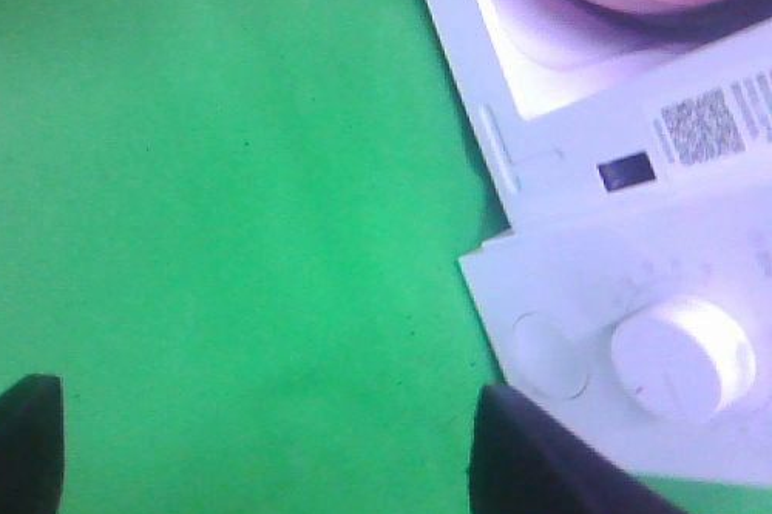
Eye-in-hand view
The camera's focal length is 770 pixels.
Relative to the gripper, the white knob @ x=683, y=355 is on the right.
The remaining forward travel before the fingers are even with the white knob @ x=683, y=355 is 98 mm.
